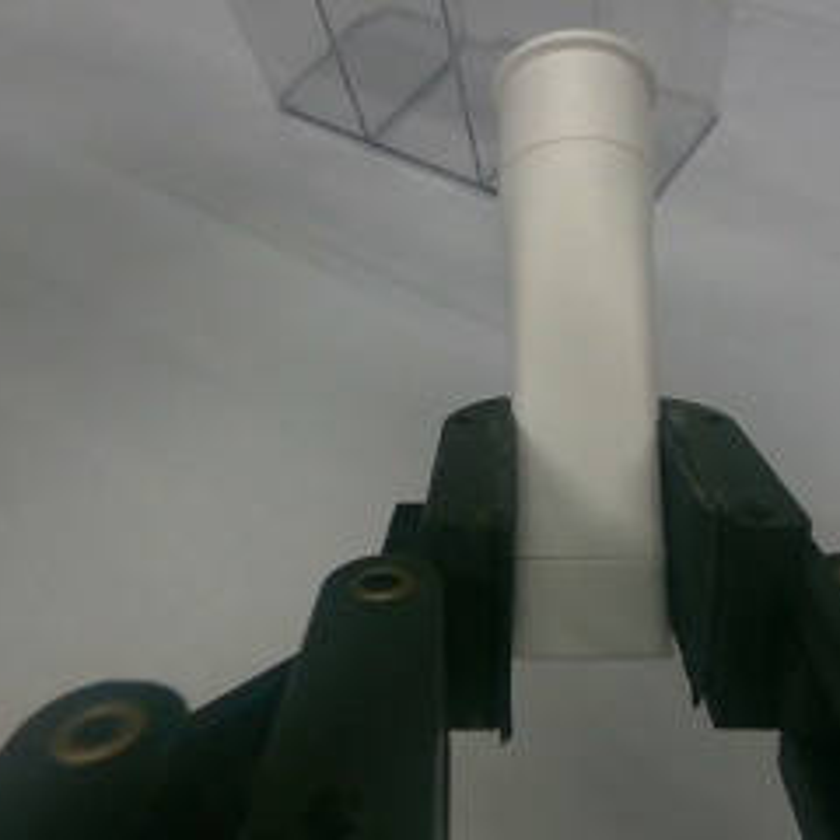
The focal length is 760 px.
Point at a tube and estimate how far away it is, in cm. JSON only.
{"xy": [575, 264], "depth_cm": 8.7}
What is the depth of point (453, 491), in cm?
7.8
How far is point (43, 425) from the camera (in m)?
0.182
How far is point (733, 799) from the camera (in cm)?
12.7
